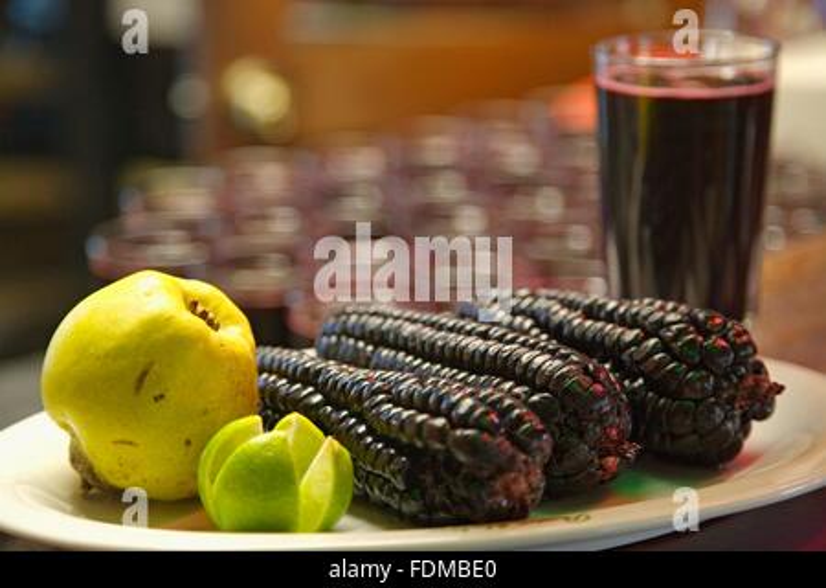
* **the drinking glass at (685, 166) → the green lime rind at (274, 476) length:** 27.8 cm
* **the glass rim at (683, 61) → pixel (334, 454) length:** 27.3 cm
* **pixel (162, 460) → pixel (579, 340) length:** 15.0 cm
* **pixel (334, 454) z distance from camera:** 76.3 cm
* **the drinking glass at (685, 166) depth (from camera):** 95.5 cm
